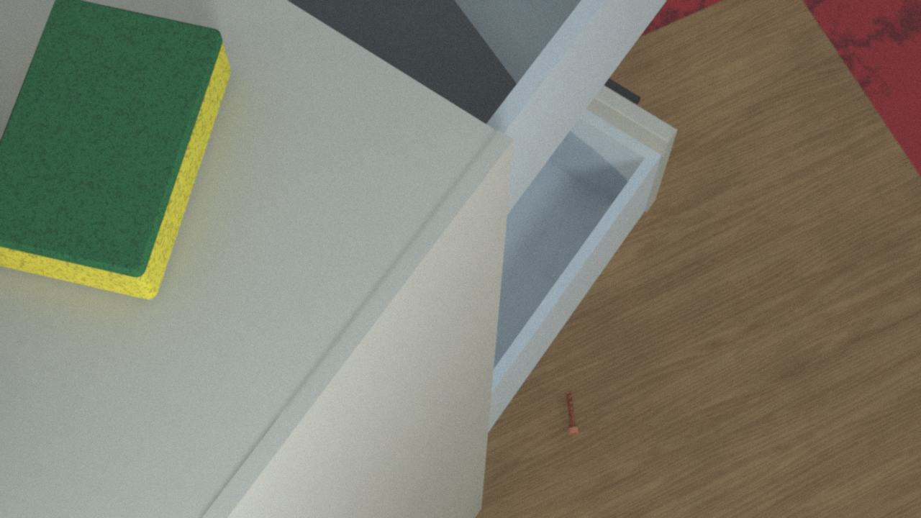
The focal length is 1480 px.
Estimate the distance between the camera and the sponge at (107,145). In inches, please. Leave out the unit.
20.2
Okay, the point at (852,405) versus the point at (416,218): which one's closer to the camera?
point at (416,218)
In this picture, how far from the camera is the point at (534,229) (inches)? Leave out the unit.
43.0
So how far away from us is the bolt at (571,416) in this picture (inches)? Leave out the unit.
46.3
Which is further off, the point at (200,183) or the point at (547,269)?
point at (547,269)
